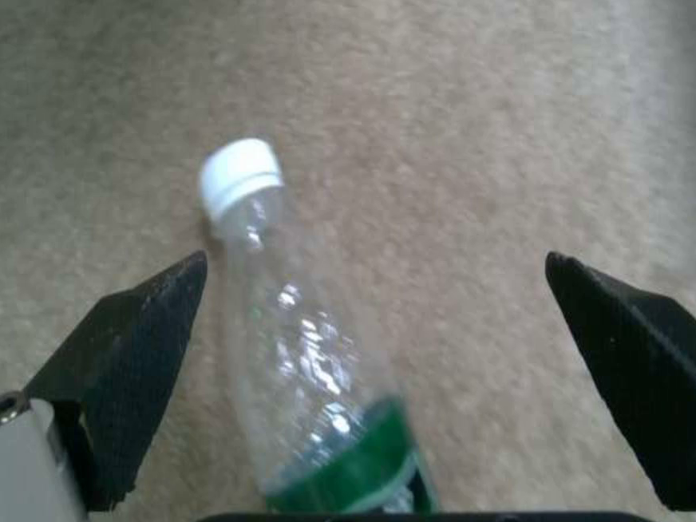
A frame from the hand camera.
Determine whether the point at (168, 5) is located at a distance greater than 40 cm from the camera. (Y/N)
N

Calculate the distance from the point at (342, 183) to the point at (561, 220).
approx. 15.2 cm

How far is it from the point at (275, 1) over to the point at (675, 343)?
approx. 22.2 cm

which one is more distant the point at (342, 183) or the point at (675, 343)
the point at (342, 183)

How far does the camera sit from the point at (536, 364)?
approx. 23.6 cm

